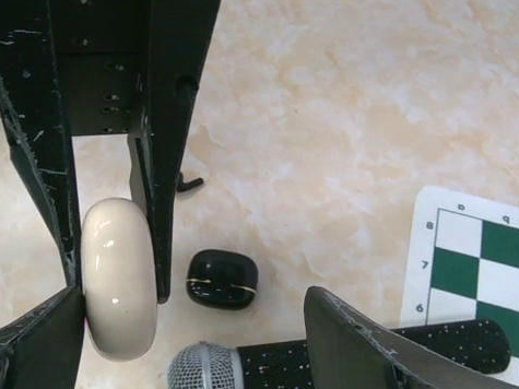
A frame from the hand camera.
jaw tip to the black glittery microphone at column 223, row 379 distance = 16.5 cm
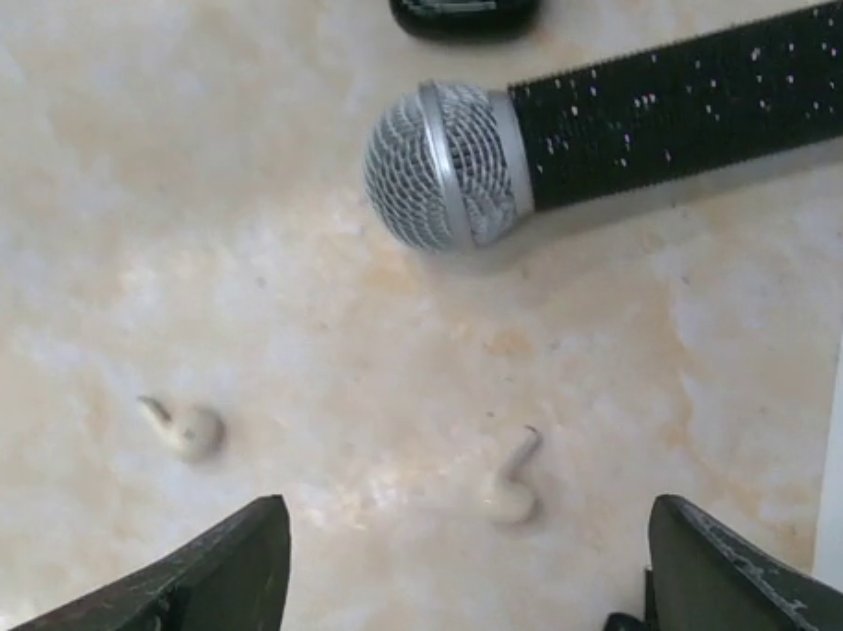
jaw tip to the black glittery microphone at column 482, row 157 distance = 11.8 cm
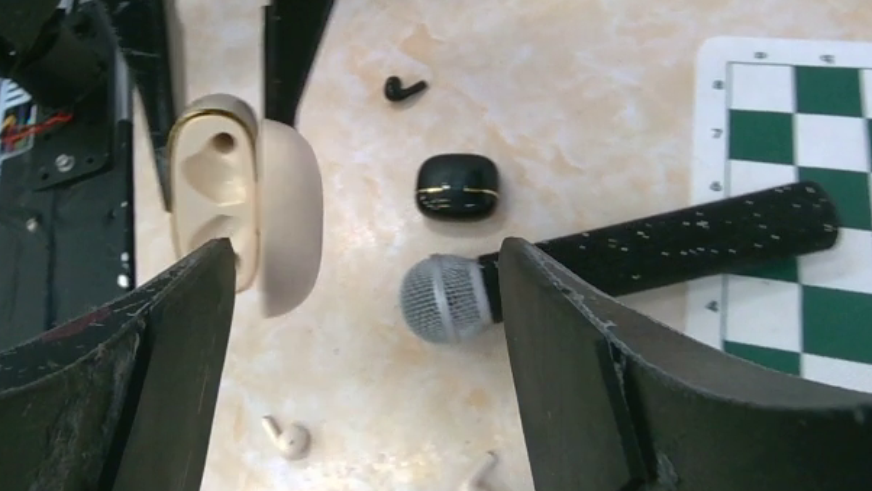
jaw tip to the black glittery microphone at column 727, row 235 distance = 25.7 cm
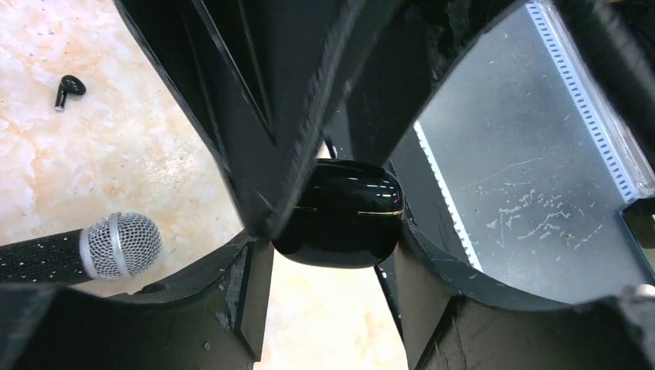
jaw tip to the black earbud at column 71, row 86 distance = 28.6 cm
